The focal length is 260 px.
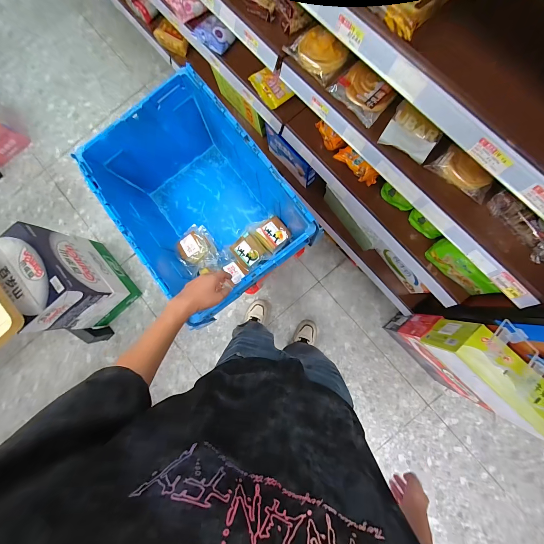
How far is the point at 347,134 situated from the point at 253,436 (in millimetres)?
726

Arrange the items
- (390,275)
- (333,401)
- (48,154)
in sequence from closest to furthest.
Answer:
1. (333,401)
2. (390,275)
3. (48,154)

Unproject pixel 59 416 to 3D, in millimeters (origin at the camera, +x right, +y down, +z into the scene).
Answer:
(-208, 141, 252)

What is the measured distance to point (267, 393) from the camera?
0.386 meters

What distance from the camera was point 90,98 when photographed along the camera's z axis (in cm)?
167.0

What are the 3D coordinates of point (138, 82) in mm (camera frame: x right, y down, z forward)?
(-842, -1201, 1628)

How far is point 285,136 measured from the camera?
1.036 metres

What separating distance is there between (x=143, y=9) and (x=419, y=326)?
2.161 m

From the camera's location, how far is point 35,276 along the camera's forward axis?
3.291 ft

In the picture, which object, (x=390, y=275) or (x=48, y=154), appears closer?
(x=390, y=275)

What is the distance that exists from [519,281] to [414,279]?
1.473ft

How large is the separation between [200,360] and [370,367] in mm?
891

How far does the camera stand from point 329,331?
1.373 metres

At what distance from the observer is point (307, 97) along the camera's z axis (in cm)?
72.7

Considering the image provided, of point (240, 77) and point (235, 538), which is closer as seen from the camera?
point (235, 538)

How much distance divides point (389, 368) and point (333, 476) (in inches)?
47.55

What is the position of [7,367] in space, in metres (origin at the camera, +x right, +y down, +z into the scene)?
(-1.490, 0.538, 1.453)

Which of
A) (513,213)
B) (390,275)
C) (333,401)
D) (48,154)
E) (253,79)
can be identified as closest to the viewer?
(333,401)

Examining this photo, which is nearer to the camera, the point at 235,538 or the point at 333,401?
the point at 235,538

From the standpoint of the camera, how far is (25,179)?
5.514ft

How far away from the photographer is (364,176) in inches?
34.09

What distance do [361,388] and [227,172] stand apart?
1.195m

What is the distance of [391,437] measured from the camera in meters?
1.281
